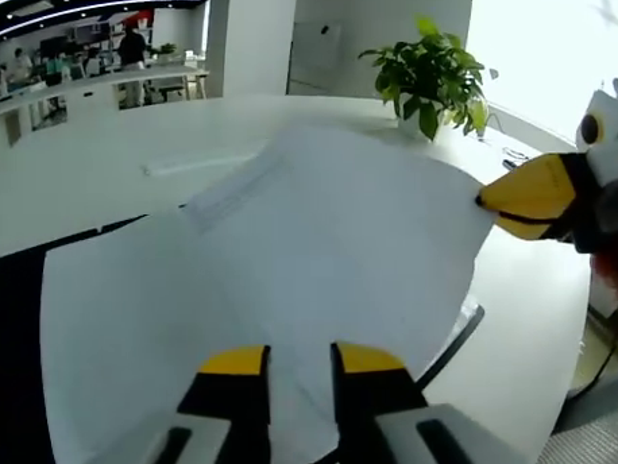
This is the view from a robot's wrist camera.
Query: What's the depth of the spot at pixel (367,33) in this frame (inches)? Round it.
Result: 93 in
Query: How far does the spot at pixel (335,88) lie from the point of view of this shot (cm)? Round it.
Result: 294 cm
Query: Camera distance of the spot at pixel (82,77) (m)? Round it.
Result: 2.51 m
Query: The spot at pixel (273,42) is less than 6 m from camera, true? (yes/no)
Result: yes
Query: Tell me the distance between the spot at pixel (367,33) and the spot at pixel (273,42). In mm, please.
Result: 994 mm
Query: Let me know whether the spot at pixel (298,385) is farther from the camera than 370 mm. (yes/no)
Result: no
